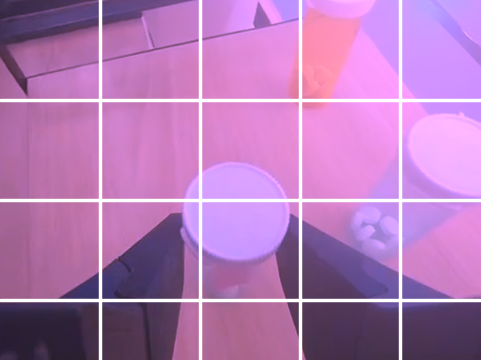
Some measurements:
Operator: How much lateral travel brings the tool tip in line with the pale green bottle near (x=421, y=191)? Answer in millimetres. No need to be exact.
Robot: 46 mm right
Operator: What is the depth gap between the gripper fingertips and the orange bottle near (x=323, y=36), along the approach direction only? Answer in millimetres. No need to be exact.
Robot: 59 mm
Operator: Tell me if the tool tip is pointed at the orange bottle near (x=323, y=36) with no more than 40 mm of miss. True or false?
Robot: false
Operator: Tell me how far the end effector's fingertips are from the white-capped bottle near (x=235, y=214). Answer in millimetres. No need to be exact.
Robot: 23 mm
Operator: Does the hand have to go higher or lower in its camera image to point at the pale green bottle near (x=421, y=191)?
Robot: up
